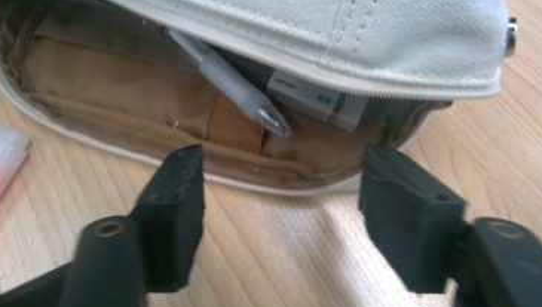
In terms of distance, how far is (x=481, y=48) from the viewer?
84 millimetres

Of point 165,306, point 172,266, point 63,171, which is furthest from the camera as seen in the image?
point 63,171

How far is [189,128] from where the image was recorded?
0.499ft

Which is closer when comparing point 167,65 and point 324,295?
point 324,295

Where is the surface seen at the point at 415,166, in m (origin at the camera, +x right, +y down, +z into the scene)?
(0.038, 0.003, 0.086)

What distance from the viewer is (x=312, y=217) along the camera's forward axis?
0.142m

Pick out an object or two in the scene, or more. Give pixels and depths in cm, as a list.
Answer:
- pen (230, 83): 14.4 cm

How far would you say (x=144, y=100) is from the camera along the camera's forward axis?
15.9 centimetres

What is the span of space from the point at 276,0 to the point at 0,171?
0.475ft

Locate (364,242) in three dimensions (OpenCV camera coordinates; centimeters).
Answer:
(3.9, 3.7, 13.8)

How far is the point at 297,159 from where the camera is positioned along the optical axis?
0.474ft

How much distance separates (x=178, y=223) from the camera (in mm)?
69

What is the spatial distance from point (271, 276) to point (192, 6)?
4.10 inches

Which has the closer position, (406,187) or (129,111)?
(406,187)

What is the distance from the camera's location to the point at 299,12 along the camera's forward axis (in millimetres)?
87

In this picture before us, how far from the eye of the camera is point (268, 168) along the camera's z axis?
0.143m

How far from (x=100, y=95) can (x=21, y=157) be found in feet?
0.154
